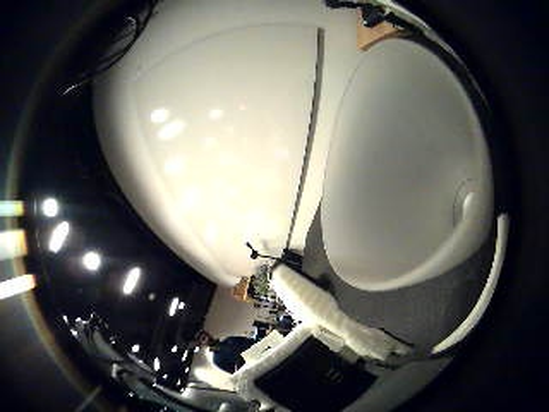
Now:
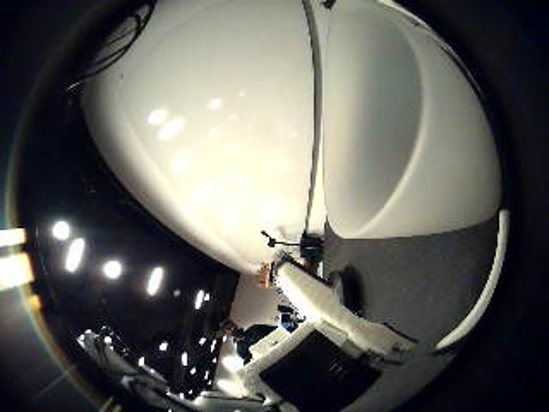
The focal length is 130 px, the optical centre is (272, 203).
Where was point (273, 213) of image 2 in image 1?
[257, 226]
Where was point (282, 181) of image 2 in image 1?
[271, 199]
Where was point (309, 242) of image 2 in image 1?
[290, 258]
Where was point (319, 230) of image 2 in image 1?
[301, 247]
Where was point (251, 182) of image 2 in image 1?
[243, 197]
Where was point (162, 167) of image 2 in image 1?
[159, 169]
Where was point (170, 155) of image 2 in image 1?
[171, 159]
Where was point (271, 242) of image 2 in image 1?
[254, 254]
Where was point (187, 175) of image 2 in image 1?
[184, 182]
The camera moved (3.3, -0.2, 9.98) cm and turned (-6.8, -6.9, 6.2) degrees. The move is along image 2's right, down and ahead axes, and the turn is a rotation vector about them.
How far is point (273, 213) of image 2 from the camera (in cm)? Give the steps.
Same point in image 1: (257, 226)
Lens distortion: small
Without the rotation = (257, 226) rotated by (6.8, 6.9, -6.2) degrees = (275, 211)
Parallax in x = 275 - 273 = 2 px, too small to triangulate
Depth ≈ 106.4 cm
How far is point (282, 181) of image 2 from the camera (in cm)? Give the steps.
Same point in image 1: (271, 199)
Lens distortion: small
Without the rotation = (271, 199) rotated by (6.8, 6.9, -6.2) degrees = (285, 183)
Parallax in x = 285 - 282 = 3 px, too small to triangulate
Depth ≈ 76.3 cm
